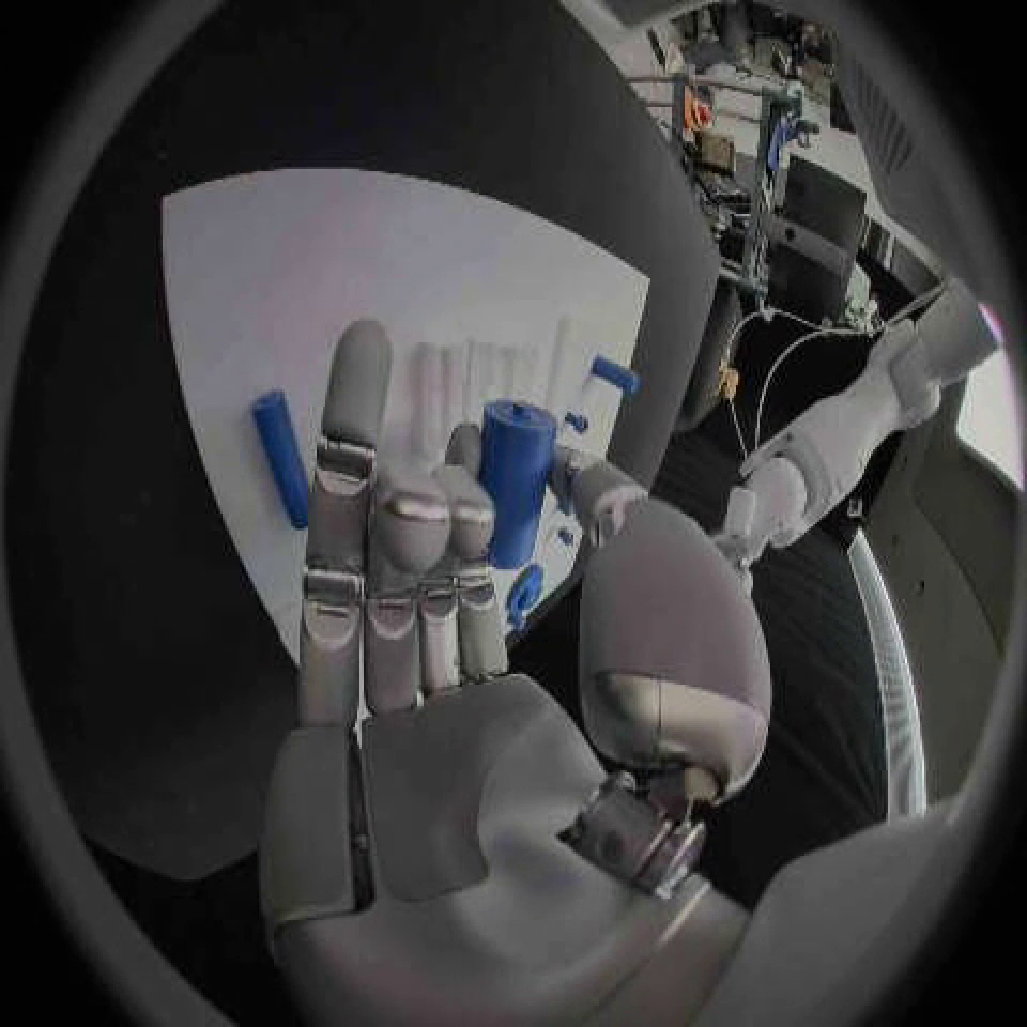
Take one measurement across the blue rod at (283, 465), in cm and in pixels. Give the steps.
Actual span: about 5.0 cm
Edges: (266, 394), (300, 529)
Span in pixels = sqrt((300 - 266)^2 + (529 - 394)^2) = 139 px
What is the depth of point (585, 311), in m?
0.203
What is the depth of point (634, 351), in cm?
30.7
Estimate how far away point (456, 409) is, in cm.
16.3
